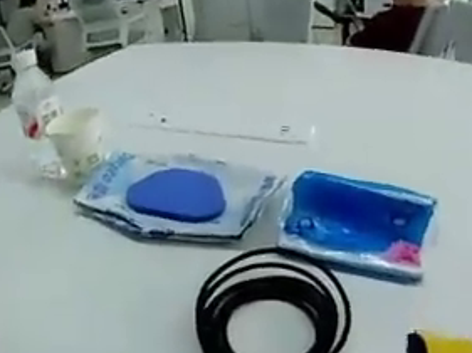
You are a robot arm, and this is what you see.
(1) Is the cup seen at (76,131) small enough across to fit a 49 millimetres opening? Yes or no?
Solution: no
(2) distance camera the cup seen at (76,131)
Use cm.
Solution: 40.7 centimetres
